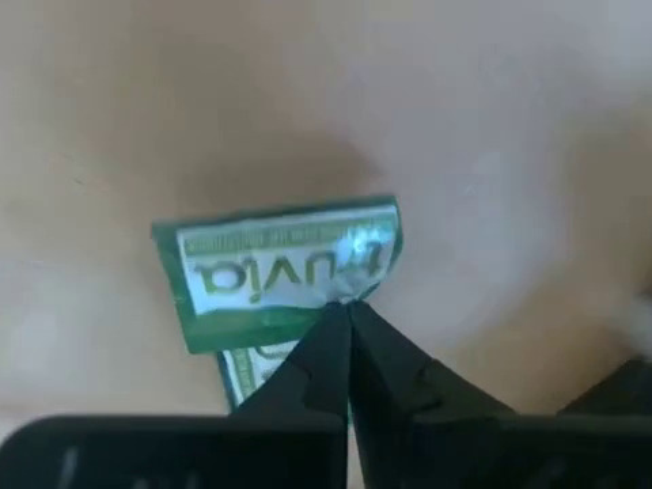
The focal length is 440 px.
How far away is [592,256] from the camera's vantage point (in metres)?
0.106

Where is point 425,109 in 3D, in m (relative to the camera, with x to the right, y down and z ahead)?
(0.019, -0.026, 0.084)

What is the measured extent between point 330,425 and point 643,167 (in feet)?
0.317

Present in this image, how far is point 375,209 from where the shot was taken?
0.298ft

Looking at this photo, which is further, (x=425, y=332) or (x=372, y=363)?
(x=425, y=332)

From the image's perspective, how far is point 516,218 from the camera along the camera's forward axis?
0.323 ft

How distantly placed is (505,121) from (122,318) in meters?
0.093

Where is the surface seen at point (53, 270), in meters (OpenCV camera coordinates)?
(-0.059, 0.006, 0.092)

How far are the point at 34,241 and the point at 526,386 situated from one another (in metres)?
0.130

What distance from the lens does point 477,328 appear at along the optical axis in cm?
11.4

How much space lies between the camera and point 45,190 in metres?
0.083

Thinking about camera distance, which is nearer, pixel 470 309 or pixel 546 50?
pixel 546 50

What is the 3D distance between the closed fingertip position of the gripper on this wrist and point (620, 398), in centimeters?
7.7

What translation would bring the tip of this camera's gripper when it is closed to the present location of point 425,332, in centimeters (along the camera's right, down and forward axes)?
(2.0, 0.4, 0.3)

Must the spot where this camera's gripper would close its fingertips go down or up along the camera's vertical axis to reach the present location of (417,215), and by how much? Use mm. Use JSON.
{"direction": "up", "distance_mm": 25}

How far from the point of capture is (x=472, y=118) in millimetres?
86

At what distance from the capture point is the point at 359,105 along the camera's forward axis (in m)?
0.082

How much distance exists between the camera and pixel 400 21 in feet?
0.249

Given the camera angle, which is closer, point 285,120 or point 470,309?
point 285,120

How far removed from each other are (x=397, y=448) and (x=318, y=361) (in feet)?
0.056

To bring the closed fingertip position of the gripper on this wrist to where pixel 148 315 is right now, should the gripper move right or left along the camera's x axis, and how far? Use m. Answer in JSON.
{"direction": "left", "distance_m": 0.047}

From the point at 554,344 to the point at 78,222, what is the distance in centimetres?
12.0

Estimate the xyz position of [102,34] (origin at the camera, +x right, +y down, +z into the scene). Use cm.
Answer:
(-3.7, -3.5, 7.1)

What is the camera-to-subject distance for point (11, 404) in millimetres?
110

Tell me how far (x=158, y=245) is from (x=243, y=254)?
17 millimetres
